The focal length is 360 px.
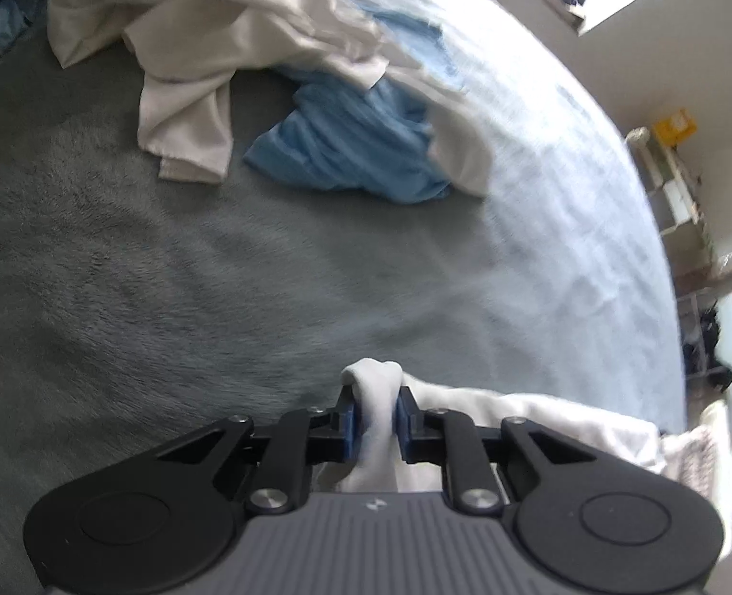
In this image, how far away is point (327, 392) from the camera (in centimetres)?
20.8

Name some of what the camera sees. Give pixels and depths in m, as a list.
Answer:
- rumpled cream garment [190, 79]: 0.206 m
- bed [180, 295]: 0.181 m
- crumpled blue garment [353, 146]: 0.252 m

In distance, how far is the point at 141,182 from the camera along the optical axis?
0.184 metres

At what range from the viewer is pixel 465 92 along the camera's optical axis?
41.2cm

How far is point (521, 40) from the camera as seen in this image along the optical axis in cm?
73.1

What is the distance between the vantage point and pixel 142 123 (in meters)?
0.186

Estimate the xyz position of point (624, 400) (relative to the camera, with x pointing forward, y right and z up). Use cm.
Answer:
(42.1, 38.8, -15.1)

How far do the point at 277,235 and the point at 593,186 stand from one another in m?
0.639

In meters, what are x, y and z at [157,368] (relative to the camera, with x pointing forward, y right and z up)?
(0.163, -0.109, -0.036)

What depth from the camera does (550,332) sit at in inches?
13.45

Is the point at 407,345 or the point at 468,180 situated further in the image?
the point at 468,180

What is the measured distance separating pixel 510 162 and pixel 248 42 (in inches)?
13.17

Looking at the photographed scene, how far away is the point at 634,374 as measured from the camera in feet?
1.522

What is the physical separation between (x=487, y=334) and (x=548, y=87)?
2.374 feet

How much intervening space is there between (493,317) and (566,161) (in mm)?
417

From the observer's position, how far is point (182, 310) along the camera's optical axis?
179mm

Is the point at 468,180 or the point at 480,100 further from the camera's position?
the point at 480,100

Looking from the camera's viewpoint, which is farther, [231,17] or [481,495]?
[231,17]
